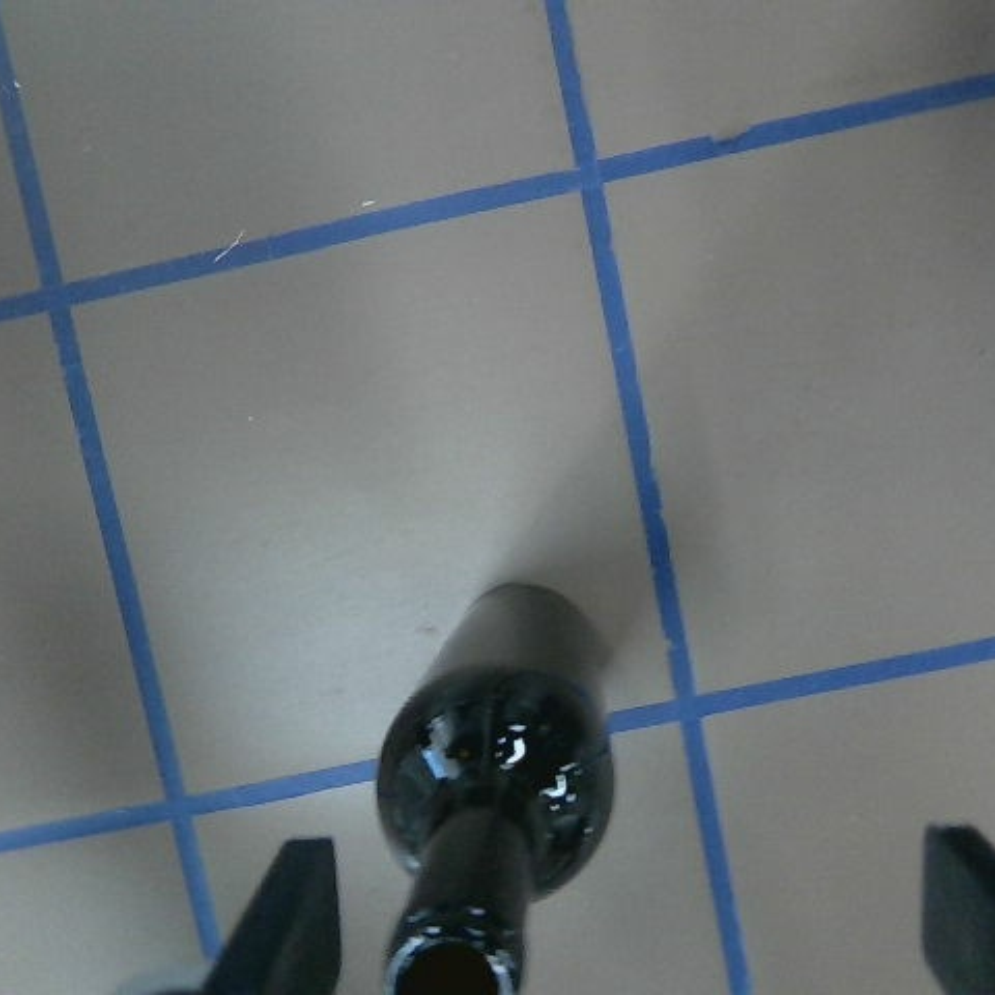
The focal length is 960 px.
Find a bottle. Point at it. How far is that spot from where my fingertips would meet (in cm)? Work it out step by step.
Where the fingertips would meet: pixel (624, 851), depth ≈ 16.0 cm
Bottle: pixel (494, 776), depth ≈ 26.1 cm
Ahead = object depth - fingertip depth = 26.1 - 16.0 = 10.1 cm
Right of the fingertips ≈ -2.9 cm
Down from the fingertips ≈ 1.8 cm
Distance = √(ahead² + right² + down²) = √(10.1² + (-2.9)² + 1.8²) = 10.7 cm
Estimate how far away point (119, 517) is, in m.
0.433
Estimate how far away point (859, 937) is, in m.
0.443
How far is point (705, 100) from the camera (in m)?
0.409
